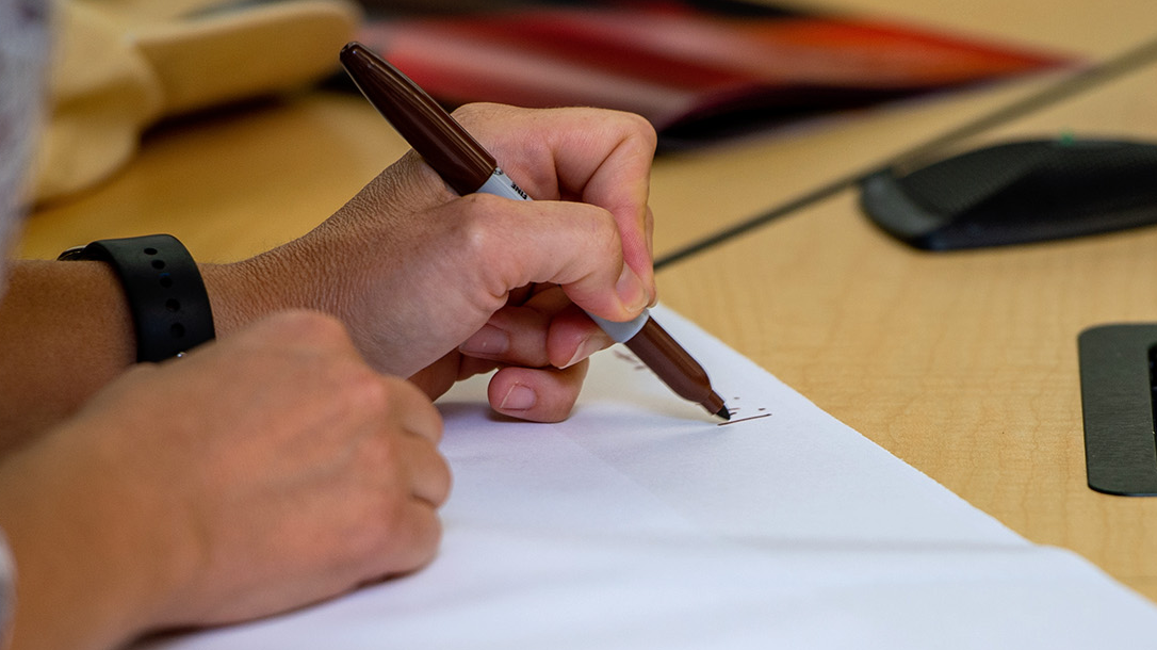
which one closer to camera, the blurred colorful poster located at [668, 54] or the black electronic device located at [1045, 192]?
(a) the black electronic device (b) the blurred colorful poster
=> a
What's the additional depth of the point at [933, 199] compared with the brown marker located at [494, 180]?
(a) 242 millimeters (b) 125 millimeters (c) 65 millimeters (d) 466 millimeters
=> b
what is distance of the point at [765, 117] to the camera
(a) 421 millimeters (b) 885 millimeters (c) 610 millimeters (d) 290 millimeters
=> b
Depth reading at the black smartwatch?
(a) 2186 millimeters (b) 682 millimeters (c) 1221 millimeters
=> b
